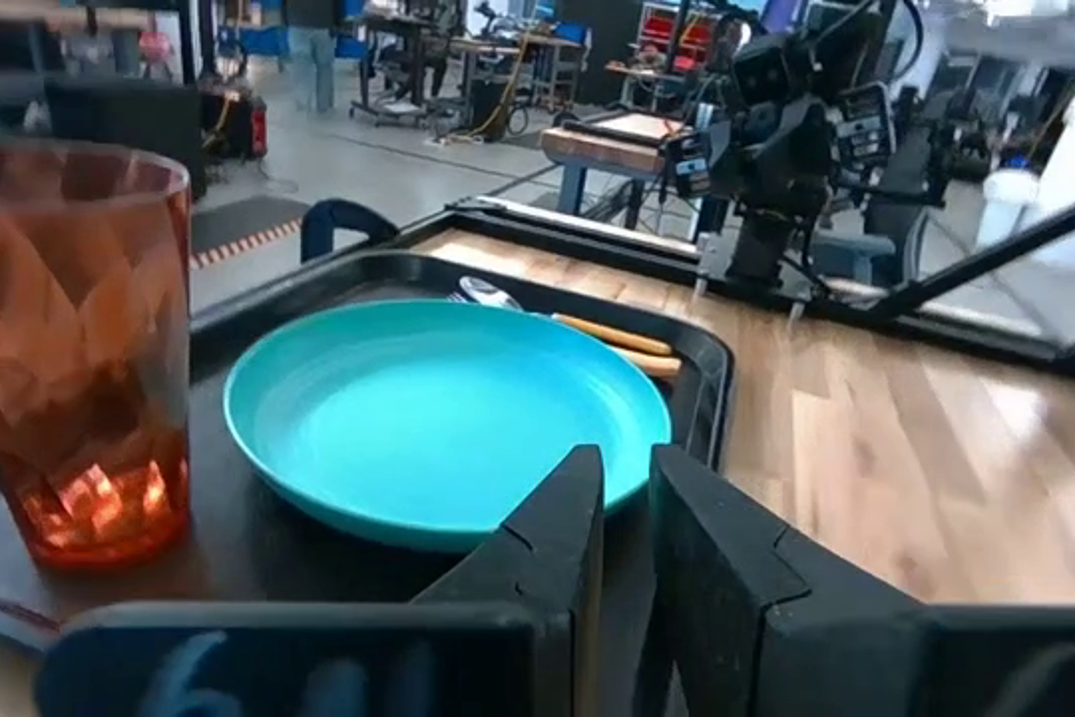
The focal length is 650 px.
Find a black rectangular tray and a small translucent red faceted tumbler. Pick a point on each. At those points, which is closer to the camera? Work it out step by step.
Black rectangular tray: pixel (257, 554), depth ~ 28.5 cm
Small translucent red faceted tumbler: pixel (58, 216), depth ~ 19.6 cm
Depths: 19.6 < 28.5
Answer: small translucent red faceted tumbler
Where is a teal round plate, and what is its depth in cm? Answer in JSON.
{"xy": [413, 407], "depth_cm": 40.8}
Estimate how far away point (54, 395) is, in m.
0.221
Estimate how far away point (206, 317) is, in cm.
44.3
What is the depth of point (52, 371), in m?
0.217
